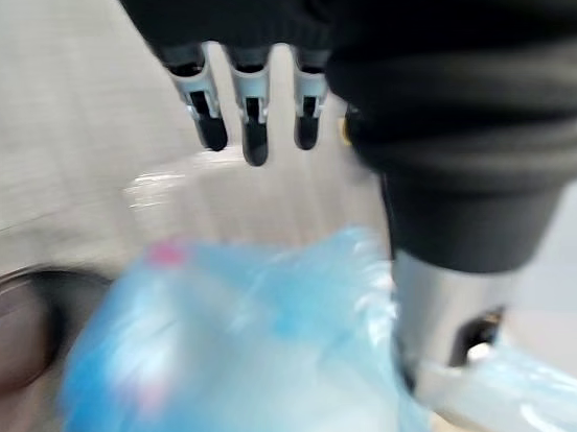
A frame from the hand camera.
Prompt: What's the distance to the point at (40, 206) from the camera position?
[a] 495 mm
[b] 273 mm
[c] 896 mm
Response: a

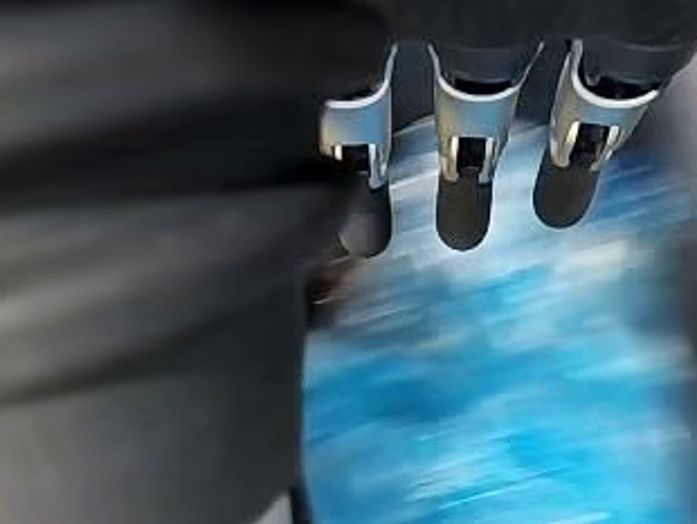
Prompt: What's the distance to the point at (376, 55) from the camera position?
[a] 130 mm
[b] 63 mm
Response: b

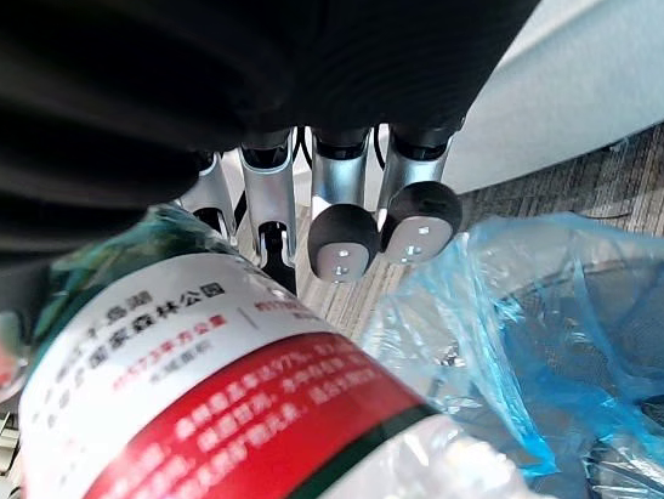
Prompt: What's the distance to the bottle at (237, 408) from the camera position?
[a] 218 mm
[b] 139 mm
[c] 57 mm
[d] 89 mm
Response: c

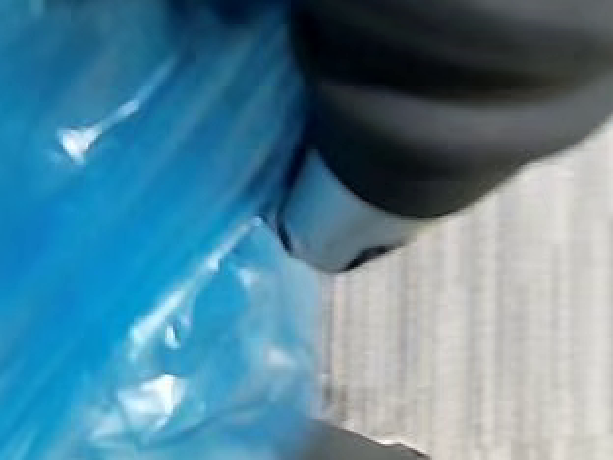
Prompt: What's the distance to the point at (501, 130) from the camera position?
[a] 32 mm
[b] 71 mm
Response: b

